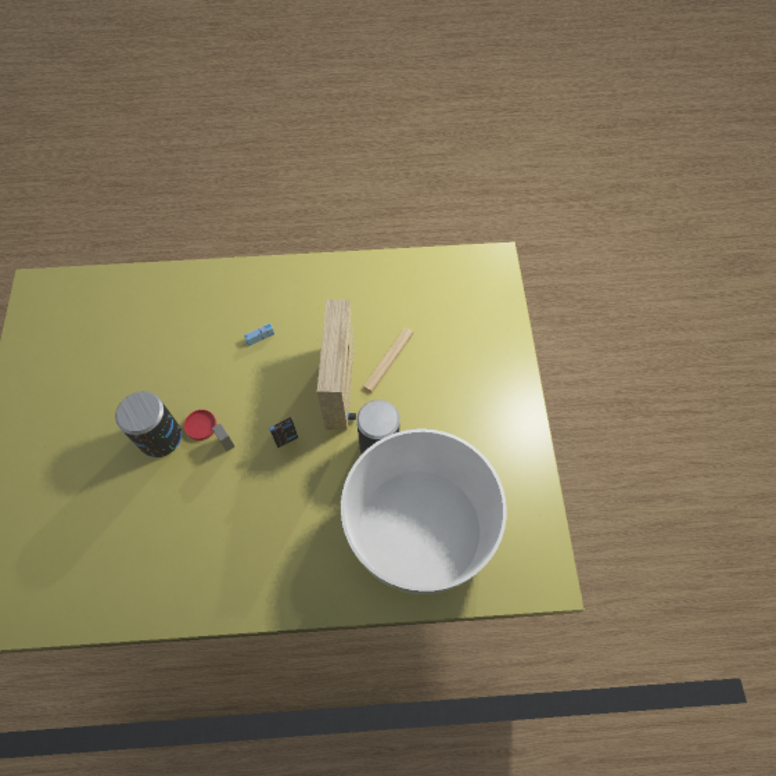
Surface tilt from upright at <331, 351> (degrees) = 90
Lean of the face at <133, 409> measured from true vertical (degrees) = 90
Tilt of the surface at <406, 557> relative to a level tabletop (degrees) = 0
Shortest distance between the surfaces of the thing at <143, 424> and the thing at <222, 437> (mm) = 62
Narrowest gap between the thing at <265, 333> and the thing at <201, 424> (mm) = 143
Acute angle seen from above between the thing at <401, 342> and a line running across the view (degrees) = 58
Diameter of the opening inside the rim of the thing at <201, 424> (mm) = 50
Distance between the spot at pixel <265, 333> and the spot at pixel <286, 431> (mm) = 212
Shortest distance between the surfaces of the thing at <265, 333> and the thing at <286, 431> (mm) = 195
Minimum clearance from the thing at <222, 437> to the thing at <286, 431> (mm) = 68
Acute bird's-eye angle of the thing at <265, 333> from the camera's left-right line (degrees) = 29
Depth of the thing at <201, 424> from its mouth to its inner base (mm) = 8
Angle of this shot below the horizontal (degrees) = 64
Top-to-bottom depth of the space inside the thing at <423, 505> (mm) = 133
